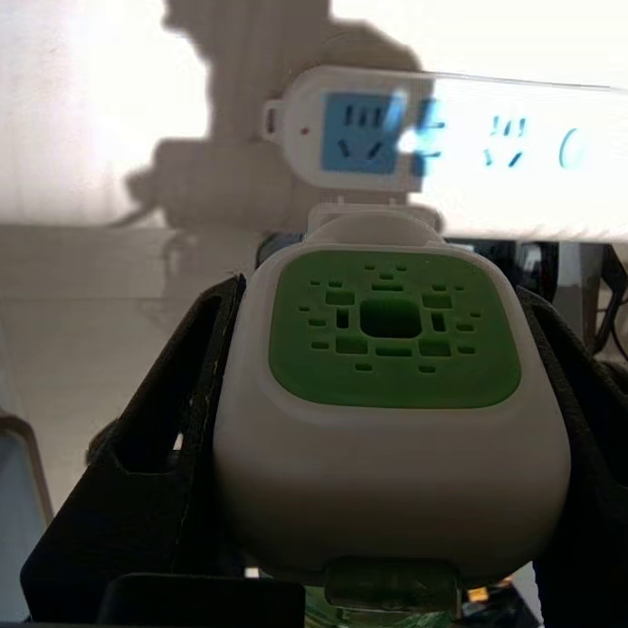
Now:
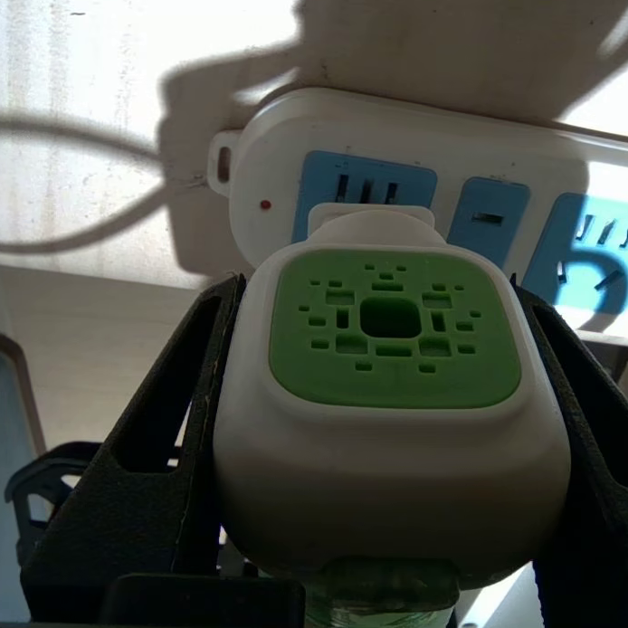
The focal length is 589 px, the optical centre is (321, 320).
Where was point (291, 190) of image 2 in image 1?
[319, 120]
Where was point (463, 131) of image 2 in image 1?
[414, 76]
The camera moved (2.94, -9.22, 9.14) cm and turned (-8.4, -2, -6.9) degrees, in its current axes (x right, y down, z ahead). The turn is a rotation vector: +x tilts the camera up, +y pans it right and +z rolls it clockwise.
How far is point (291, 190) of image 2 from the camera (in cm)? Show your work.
Match in image 1: (319, 120)
Lens distortion: small
With the camera's turn undone = (319, 120) rotated by (8.4, 2, 6.9) degrees = (371, 20)
Shift in y = 20 − 190 = -170 px
Pixels from centre = 20 − 320 = -300 px
Depth = (focal length × move down − pixels from centre × move ahead) ÷ shift = (589 × (-9.22) − (-300) × 9.14) ÷ (-170) = (-5430.58 − (-2742)) ÷ (-170) = -2688.58 ÷ (-170) = 15.8 cm
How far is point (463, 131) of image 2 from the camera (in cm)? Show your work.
Match in image 1: (414, 76)
Lens distortion: small
With the camera's turn undone = (414, 76) rotated by (8.4, 2, 6.9) degrees = (480, -19)
Shift in y = -19 − 131 = -150 px
Pixels from centre = -19 − 320 = -339 px
Depth = (focal length × move down − pixels from centre × move ahead) ÷ shift = (589 × (-9.22) − (-339) × 9.14) ÷ (-150) = (-5430.58 − (-3098.46)) ÷ (-150) = -2332.12 ÷ (-150) = 15.5 cm
